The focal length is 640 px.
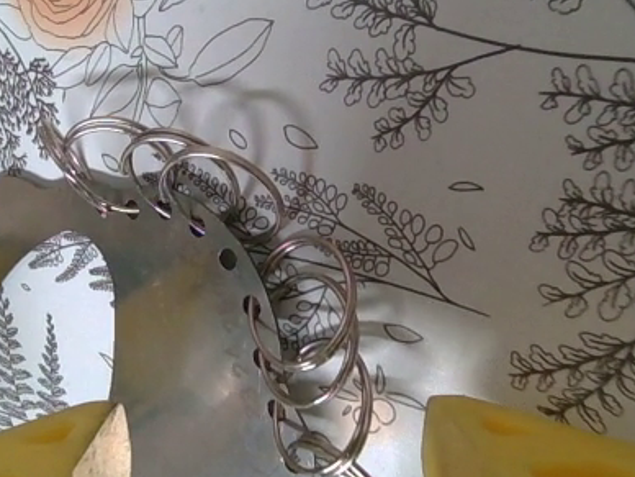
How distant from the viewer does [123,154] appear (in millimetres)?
131

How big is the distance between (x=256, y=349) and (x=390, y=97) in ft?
0.18

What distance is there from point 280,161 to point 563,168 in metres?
0.05

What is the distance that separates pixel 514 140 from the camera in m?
0.09

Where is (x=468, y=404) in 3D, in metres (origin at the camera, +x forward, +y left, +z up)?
(0.088, -0.020, -0.022)

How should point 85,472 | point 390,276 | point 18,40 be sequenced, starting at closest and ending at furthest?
point 85,472 < point 390,276 < point 18,40

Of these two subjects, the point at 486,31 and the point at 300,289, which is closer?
the point at 486,31

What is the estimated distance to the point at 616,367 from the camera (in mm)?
94

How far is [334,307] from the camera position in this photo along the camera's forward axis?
0.377 ft

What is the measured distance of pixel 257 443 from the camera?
0.13 m

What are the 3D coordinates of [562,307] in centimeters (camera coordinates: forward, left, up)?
(9.6, -3.5, -1.0)

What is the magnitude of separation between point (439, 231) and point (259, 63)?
0.04 m

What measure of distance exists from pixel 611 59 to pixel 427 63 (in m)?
0.03

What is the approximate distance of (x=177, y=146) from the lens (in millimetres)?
124

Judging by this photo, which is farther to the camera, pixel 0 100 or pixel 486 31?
pixel 0 100

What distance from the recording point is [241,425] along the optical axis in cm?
13.3

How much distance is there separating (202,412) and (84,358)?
3.7 cm

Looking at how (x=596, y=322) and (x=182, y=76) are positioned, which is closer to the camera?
(x=596, y=322)

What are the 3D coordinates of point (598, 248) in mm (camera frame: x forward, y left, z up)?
(91, -38, -1)

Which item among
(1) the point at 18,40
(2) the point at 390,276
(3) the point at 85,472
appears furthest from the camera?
(1) the point at 18,40

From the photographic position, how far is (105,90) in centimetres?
13.0

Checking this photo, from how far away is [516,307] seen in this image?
99 millimetres

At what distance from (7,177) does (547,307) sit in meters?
0.13
